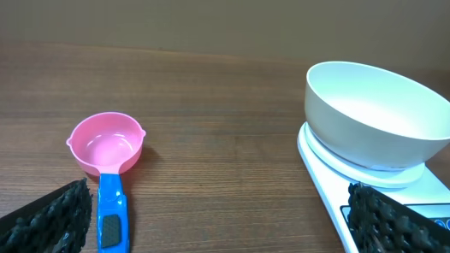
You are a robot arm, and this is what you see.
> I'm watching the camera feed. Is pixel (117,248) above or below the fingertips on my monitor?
below
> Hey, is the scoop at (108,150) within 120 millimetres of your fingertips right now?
no
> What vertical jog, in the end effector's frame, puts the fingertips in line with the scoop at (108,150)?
down: 121 millimetres
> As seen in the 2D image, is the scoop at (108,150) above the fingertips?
yes
